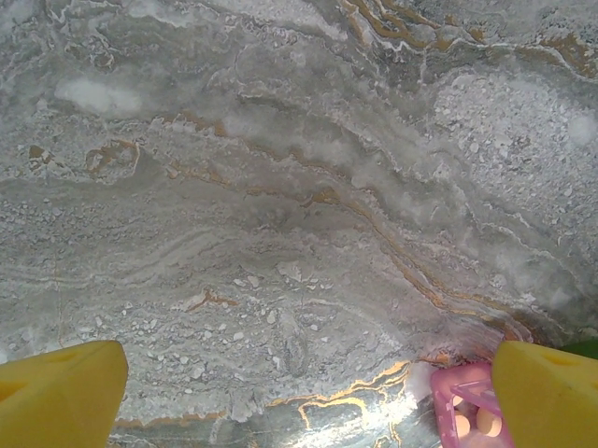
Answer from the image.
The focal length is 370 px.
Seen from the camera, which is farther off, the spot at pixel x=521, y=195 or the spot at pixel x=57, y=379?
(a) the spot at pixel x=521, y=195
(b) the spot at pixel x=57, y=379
a

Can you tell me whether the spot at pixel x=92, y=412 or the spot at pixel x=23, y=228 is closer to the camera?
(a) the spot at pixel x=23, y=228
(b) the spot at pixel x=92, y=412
b

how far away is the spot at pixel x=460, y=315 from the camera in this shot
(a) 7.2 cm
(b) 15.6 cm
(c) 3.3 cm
b

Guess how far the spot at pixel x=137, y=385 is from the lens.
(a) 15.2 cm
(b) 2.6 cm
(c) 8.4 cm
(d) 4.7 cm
a

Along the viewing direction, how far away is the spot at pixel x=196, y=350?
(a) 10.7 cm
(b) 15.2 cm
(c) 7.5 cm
b

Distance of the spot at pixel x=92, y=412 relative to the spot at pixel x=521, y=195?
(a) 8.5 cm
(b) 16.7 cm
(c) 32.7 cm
b

